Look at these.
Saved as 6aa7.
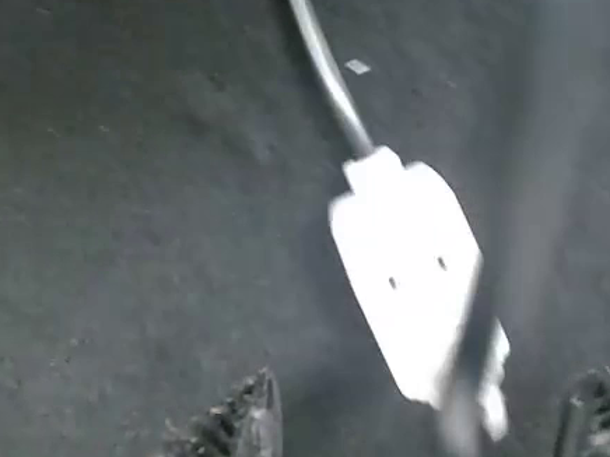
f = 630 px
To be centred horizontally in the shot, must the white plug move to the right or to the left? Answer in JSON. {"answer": "left"}
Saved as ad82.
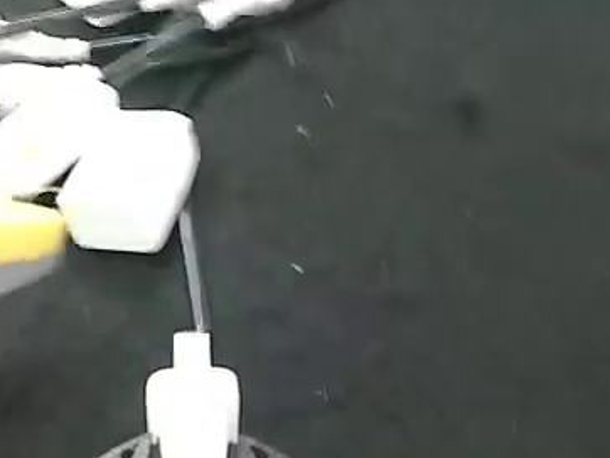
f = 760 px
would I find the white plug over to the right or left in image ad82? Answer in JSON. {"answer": "left"}
